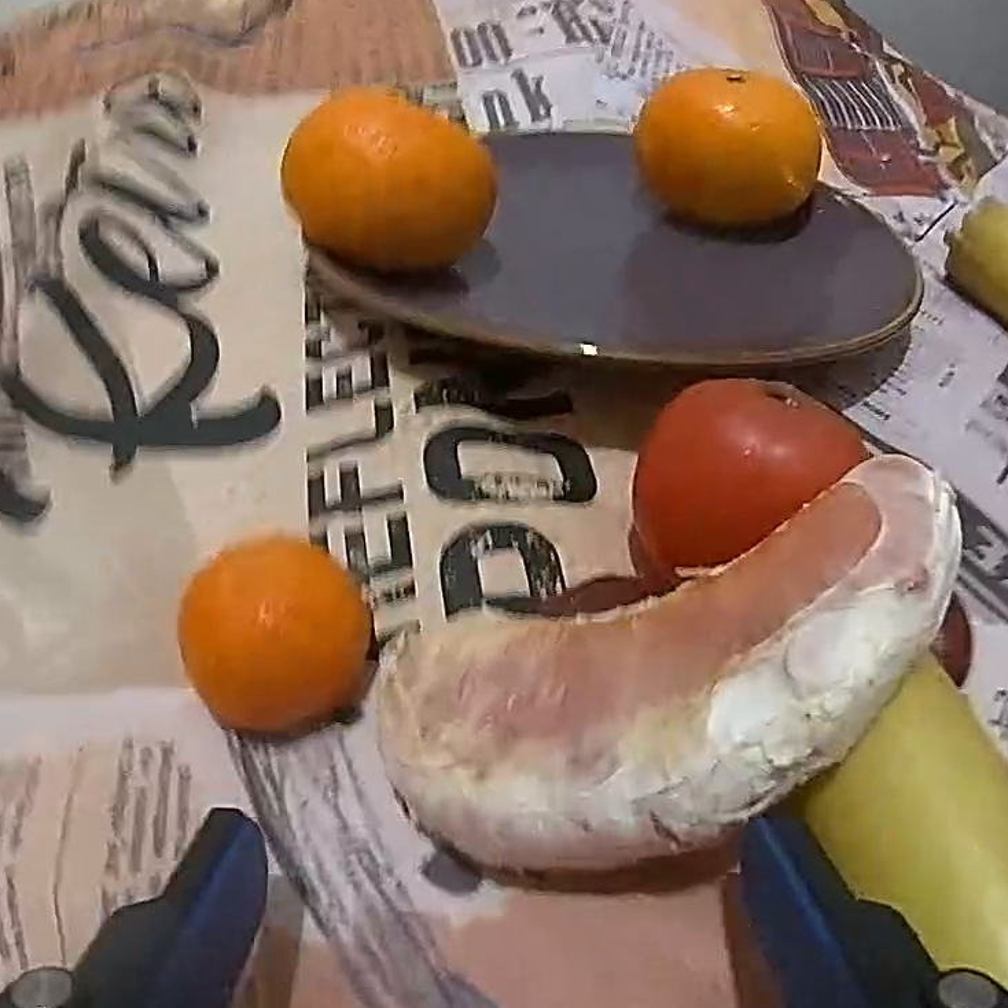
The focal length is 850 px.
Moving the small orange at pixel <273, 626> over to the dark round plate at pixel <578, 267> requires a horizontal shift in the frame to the right.
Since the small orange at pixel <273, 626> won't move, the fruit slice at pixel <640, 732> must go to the left in the image to meet it.
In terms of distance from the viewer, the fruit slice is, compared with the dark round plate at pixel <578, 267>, closer.
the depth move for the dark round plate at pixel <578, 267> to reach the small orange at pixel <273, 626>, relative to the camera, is closer
